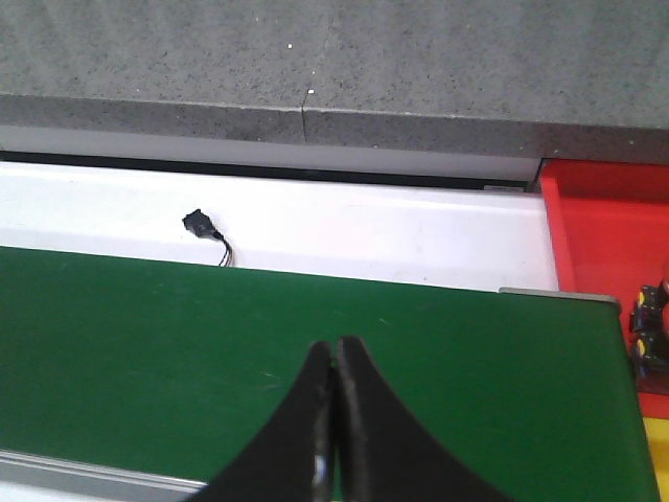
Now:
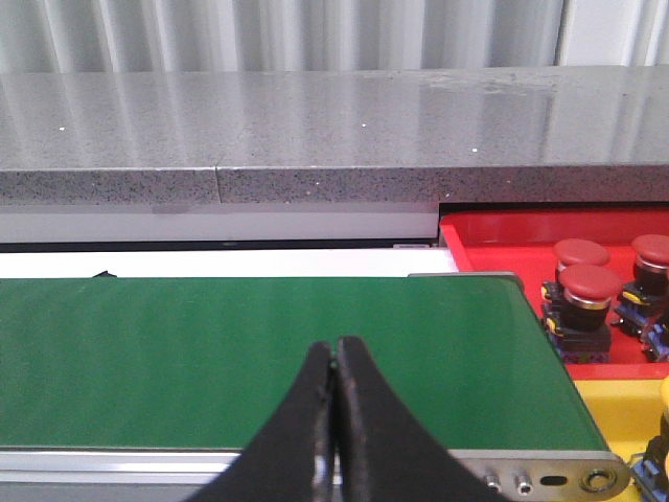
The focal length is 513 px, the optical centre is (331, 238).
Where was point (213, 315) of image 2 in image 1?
[307, 328]
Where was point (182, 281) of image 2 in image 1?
[276, 276]
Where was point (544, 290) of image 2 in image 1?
[641, 297]
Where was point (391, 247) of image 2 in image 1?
[481, 189]
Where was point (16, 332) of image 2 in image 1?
[136, 331]
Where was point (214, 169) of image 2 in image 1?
[301, 111]
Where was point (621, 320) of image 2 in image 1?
out of view
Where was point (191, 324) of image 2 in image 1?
[288, 339]
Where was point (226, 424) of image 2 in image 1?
hidden
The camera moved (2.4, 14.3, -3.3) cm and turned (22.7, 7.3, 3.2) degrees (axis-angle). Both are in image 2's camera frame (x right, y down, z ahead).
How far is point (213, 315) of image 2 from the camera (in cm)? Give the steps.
Same point in image 1: (307, 328)
Lens distortion: small
With the camera's turn undone = (307, 328) rotated by (-22.7, -7.3, -3.2) degrees = (242, 574)
Shift in y = 574 − 315 = 259 px
Pixels from centre = 574 − 238 = 336 px
Depth = (focal length × move down − pixels from centre × move ahead) / shift = (513 × 14.3 − 336 × (-3.3)) / 259 = (7335.9 − (-1108.8)) / 259 = 8444.7 / 259 = 32.6 cm
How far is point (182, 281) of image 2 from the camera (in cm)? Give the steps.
Same point in image 1: (276, 276)
Lens distortion: small
With the camera's turn undone = (276, 276) rotated by (-22.7, -7.3, -3.2) degrees = (206, 508)
Shift in y = 508 − 281 = 227 px
Pixels from centre = 508 − 238 = 270 px
Depth = (focal length × move down − pixels from centre × move ahead) / shift = (513 × 14.3 − 270 × (-3.3)) / 227 = (7335.9 − (-891)) / 227 = 8226.9 / 227 = 36.2 cm
